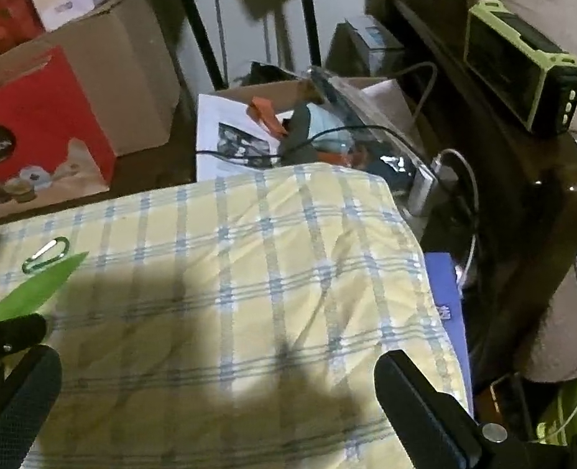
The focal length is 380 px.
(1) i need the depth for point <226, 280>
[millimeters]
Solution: About 223 mm
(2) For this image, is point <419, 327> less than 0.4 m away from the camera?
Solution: Yes
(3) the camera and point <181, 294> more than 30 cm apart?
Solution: No
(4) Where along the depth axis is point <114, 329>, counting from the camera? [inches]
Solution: About 8.1 in
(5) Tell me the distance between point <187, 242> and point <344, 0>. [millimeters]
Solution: About 845 mm
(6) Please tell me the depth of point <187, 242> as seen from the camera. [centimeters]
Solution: About 24.5 cm
